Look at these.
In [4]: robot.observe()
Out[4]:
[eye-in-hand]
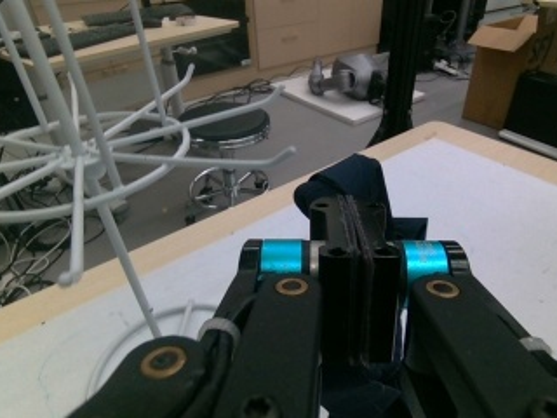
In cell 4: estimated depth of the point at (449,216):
0.45 m
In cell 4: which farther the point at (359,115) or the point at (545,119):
the point at (359,115)
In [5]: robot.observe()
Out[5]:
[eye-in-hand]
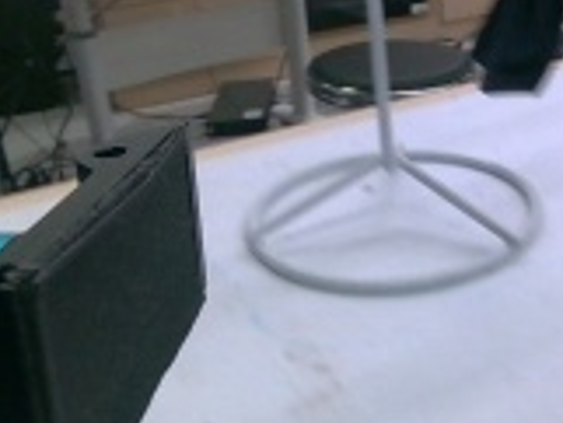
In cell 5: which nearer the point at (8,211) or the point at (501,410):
the point at (501,410)
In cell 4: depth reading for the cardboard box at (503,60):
1.89 m
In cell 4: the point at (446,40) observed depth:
3.28 m
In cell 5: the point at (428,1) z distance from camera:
2.99 m
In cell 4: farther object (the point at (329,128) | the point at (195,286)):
the point at (329,128)
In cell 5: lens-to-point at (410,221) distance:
0.35 m
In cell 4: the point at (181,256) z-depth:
0.42 m
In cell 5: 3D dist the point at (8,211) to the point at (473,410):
0.29 m
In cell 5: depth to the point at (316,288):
0.32 m
